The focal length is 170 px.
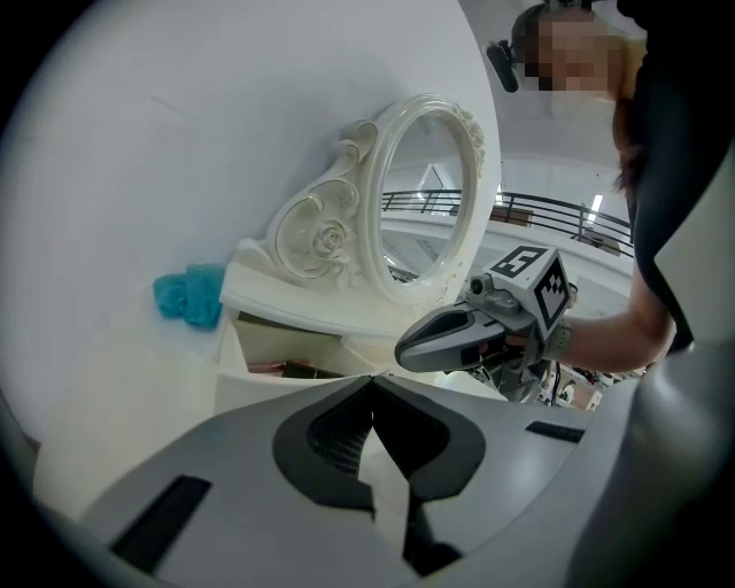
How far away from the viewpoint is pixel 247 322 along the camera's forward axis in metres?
0.16

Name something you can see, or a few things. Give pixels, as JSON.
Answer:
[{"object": "drawer", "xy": [247, 357]}]

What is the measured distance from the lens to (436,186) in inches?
156.89

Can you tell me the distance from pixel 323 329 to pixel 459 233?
0.65m

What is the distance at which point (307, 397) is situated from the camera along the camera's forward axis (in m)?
0.07

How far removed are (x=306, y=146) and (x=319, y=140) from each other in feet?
0.10

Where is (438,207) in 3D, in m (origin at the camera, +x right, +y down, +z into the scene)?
(1.629, -2.009, 3.661)

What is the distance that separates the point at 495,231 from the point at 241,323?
321.2 centimetres

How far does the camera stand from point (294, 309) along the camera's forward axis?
0.563ft

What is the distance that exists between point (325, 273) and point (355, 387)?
0.811ft

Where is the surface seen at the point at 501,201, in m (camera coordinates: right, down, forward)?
(2.494, -1.723, 2.570)

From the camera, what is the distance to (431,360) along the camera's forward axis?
0.15 m

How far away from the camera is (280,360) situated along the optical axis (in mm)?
192

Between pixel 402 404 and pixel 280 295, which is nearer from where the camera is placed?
pixel 402 404

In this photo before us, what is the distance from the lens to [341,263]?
0.33 m

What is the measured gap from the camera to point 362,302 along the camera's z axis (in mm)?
399

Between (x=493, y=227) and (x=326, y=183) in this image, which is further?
(x=493, y=227)

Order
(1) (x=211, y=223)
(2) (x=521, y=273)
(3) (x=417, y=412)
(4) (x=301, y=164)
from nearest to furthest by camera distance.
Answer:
(3) (x=417, y=412)
(2) (x=521, y=273)
(1) (x=211, y=223)
(4) (x=301, y=164)
